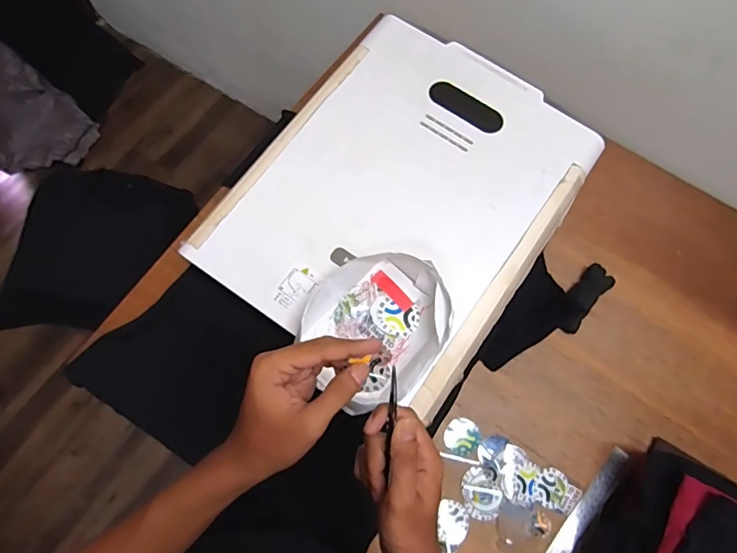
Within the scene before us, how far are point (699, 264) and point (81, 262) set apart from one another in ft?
4.12

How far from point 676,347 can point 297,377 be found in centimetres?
68.9

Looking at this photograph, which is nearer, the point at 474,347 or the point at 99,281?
the point at 474,347

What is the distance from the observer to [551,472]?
69.3cm

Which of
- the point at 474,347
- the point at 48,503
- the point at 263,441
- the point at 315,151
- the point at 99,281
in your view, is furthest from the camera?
the point at 48,503

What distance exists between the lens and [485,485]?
26.97 inches

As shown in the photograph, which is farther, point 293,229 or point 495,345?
point 495,345

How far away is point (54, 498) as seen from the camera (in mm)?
1345

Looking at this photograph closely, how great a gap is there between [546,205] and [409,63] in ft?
1.00

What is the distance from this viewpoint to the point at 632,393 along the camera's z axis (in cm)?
72.9

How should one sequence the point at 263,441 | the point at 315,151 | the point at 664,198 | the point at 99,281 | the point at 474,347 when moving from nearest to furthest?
the point at 263,441 < the point at 474,347 < the point at 315,151 < the point at 664,198 < the point at 99,281

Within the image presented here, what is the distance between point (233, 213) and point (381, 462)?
403 mm

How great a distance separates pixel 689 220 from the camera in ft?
2.73

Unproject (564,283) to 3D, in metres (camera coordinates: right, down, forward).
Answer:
(0.339, 0.012, 0.785)

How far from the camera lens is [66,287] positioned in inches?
40.58

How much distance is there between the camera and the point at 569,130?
0.68 m

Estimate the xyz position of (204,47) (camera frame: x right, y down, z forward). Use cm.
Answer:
(-63.4, -88.9, 181.6)

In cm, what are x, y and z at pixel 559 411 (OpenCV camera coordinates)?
(30.8, 21.6, 72.5)

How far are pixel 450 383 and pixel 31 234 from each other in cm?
100.7

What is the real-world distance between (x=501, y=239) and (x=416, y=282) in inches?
5.47

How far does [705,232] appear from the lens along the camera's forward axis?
2.690ft

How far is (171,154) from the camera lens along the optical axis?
180.5 centimetres

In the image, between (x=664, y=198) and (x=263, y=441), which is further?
(x=664, y=198)
